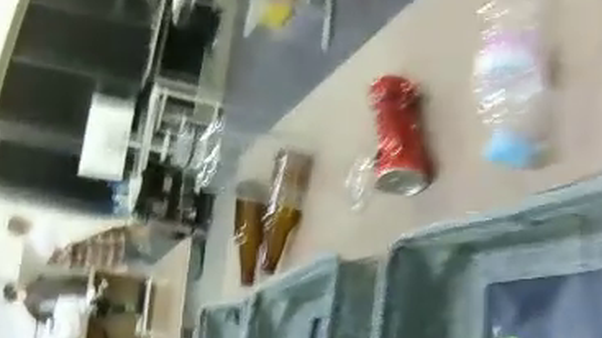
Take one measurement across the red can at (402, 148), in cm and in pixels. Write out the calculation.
True span ≈ 12.4 cm
Opposite edges: (399, 75), (404, 193)
Span in pixels = √((404 − 399)² + (193 − 75)²) = 118 px
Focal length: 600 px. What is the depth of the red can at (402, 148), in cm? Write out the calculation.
Distance = focal length × true span ÷ span in pixels = 600 × 12.4 ÷ 118 = 63.1 cm
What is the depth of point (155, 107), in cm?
508.6
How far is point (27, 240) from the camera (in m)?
5.21
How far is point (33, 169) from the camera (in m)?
5.26
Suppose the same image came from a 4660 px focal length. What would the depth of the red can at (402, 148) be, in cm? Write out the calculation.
Distance = focal length × true span ÷ span in pixels = 4660 × 12.4 ÷ 118 = 489.7 cm
